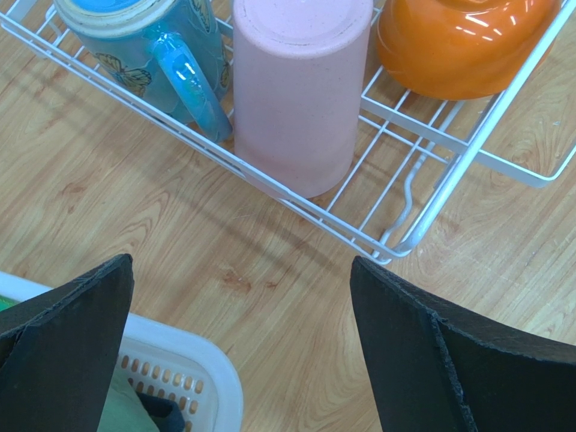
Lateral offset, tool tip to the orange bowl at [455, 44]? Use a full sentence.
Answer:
In the left-right direction, the orange bowl is displaced from the claw by 133 millimeters to the right.
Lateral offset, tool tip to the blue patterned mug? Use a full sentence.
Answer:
In the left-right direction, the blue patterned mug is displaced from the claw by 51 millimeters to the left.
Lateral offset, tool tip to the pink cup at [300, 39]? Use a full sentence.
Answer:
In the left-right direction, the pink cup is displaced from the claw by 24 millimeters to the right.
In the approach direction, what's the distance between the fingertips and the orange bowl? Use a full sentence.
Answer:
In the pointing direction, the distance still to close between the jaws and the orange bowl is 160 millimeters.
